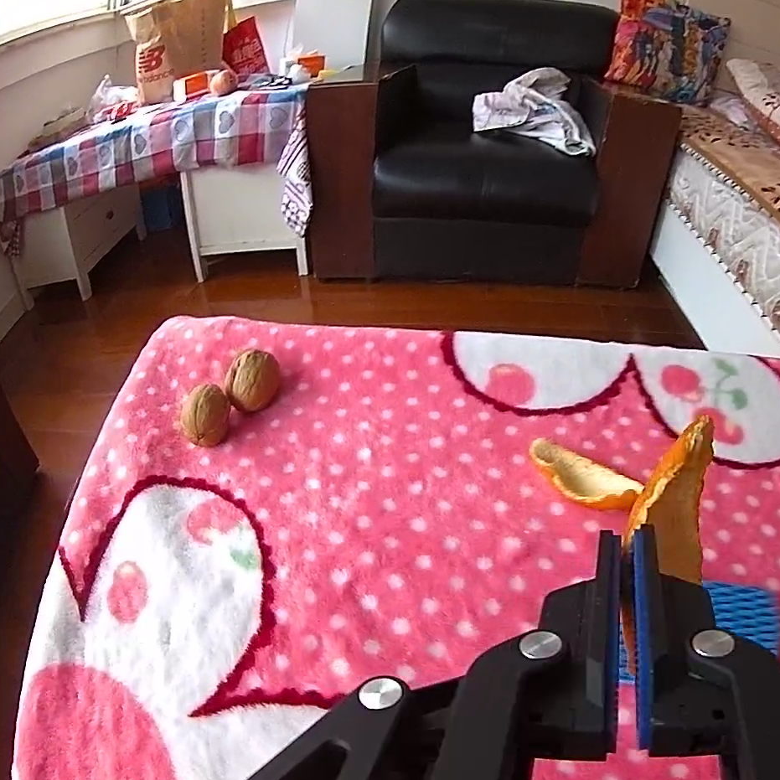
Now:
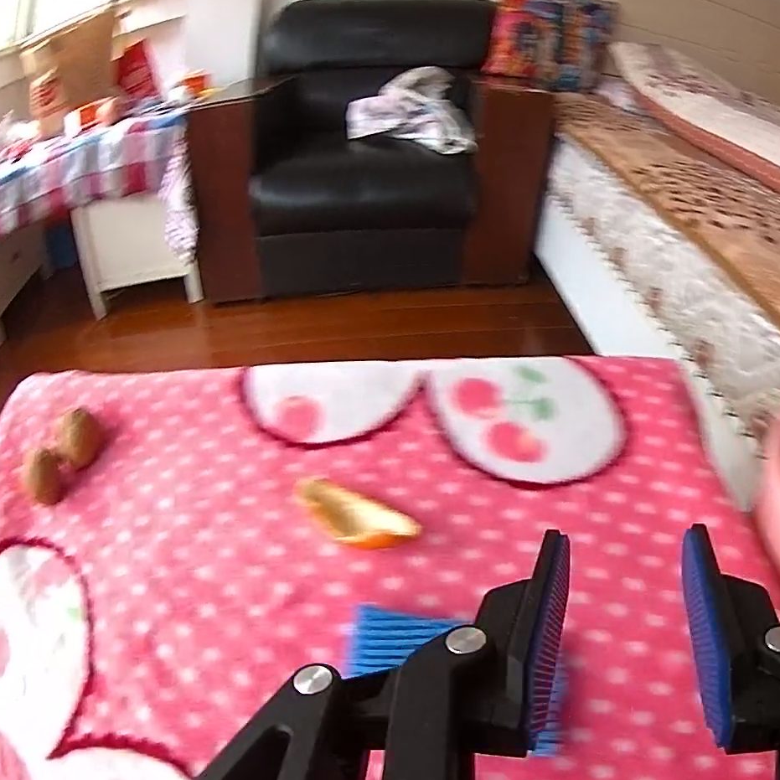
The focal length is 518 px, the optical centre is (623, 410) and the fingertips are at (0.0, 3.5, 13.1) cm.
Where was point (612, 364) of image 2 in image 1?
out of view
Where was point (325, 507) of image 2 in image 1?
[558, 468]
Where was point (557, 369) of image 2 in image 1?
[746, 364]
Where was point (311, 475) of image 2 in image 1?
[534, 438]
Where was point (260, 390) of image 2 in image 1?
[467, 355]
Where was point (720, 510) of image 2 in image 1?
out of view
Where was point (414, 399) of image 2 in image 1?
[623, 378]
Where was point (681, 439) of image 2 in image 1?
out of view
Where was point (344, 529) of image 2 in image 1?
[577, 490]
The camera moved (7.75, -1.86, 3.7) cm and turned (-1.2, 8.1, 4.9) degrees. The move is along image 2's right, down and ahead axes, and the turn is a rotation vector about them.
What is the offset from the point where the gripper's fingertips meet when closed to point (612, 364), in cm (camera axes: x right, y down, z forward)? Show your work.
Match in image 1: out of view, so can't triangulate
Depth by eye ~ 35.7 cm
Right of the camera = (x - centre x) * depth / focal length = (612 - 623) * 35.7 / 518 = -0.8 cm
Down from the camera = (y - centre y) * depth / focal length = (364 - 410) * 35.7 / 518 = -3.2 cm
Offset = (right, down, depth) - fingertips = (-0.8, -3.2, 35.7) - (0.0, 3.5, 13.1) = (-0.8, -6.7, 22.6) cm
Would the fingertips close on that exact spot? no
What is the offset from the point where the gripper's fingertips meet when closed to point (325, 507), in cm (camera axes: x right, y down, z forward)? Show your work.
Match in image 1: (558, 468)
Lens distortion: too large to triangulate
Depth by eye ~ 21.8 cm
Right of the camera ~ -14.5 cm
Down from the camera ~ 4.7 cm
Offset = (right, down, depth) - fingertips = (-14.5, 4.7, 21.8) - (0.0, 3.5, 13.1) = (-14.5, 1.2, 8.7) cm
Would the fingertips close on that exact spot? no
